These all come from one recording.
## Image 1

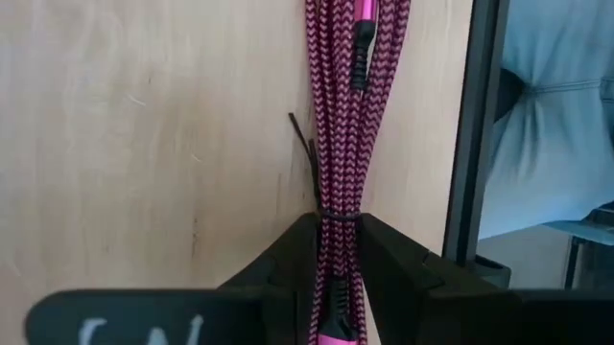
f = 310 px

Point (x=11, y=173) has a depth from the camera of 7.6 centimeters.
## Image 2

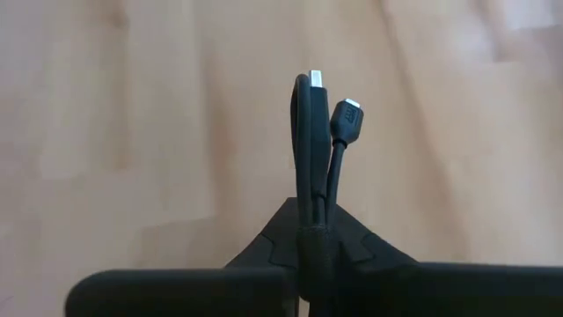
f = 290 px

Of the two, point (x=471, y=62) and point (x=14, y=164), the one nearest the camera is point (x=14, y=164).
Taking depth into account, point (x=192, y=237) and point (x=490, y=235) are 17.3 centimeters apart.
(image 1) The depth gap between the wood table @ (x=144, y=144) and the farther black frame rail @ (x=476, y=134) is 4.9 centimeters.
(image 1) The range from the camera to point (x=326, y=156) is 10.2 centimeters.
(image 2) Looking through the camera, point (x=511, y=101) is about 19.5 centimeters away.
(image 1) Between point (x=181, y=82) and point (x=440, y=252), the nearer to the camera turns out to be point (x=181, y=82).
